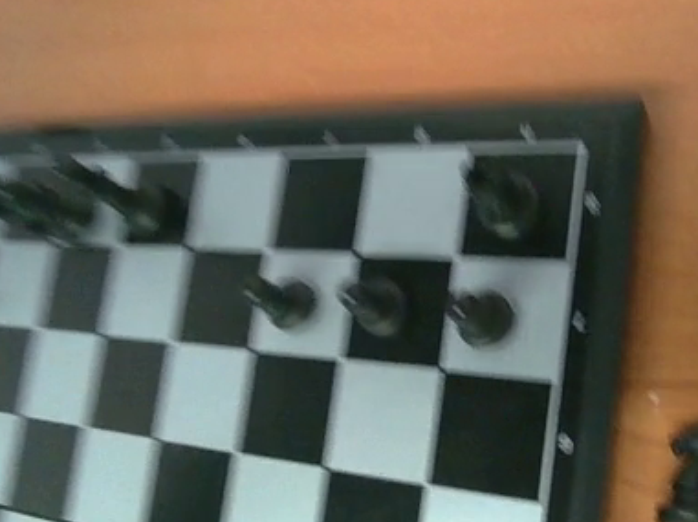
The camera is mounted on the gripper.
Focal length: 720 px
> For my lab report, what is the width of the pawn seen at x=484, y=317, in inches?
0.7 inches
